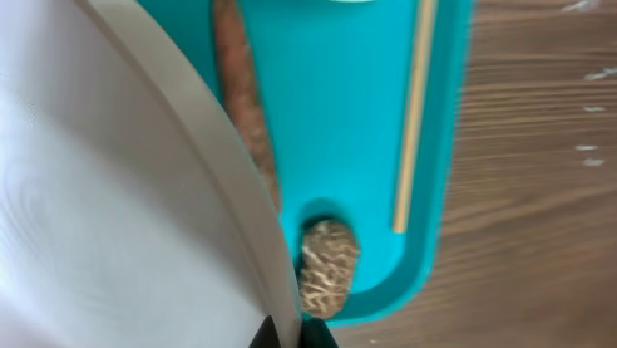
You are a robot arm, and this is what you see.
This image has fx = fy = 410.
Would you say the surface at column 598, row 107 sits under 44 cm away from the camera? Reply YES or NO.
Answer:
YES.
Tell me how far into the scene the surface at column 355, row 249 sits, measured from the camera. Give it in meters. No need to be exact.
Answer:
About 0.24 m from the camera.
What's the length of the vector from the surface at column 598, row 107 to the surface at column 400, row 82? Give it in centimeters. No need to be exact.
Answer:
Looks like 13 cm.
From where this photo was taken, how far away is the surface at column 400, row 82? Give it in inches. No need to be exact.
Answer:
About 9 in from the camera.
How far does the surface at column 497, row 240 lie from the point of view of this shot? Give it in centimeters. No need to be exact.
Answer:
About 29 cm from the camera.
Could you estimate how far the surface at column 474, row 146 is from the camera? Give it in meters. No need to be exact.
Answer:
0.26 m or so.
